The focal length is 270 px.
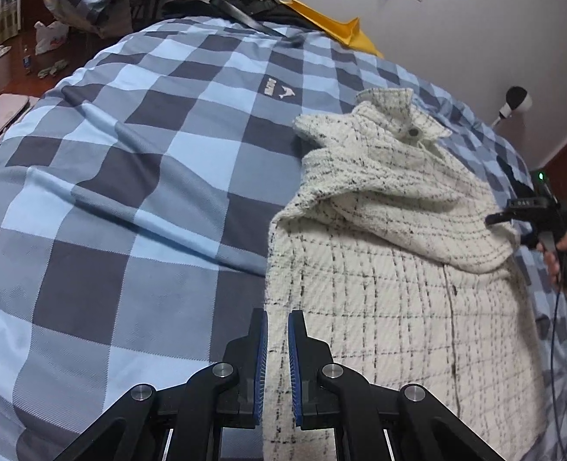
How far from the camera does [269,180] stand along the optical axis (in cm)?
29.5

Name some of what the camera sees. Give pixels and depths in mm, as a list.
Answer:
- blue checked duvet [109, 188]: 216 mm
- white tweed jacket [396, 275]: 265 mm

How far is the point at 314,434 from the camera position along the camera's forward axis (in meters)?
0.162

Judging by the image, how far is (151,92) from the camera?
0.320 m

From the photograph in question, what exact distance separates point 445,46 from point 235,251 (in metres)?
2.248

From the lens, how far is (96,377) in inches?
5.53

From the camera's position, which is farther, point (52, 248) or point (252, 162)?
point (252, 162)

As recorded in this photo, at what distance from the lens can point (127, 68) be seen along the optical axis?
33.7 cm

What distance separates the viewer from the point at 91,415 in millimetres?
122

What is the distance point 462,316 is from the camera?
269 millimetres

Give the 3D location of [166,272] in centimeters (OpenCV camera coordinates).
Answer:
(-9.6, 3.3, 20.4)

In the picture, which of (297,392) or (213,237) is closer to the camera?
(297,392)

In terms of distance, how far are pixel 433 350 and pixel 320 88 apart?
19.01 inches

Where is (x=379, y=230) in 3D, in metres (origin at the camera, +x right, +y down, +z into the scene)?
(0.103, 0.000, 0.276)

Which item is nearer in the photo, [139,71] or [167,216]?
[167,216]

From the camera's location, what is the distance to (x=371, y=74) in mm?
613

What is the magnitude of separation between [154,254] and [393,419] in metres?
0.209

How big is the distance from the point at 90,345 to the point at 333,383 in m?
0.187
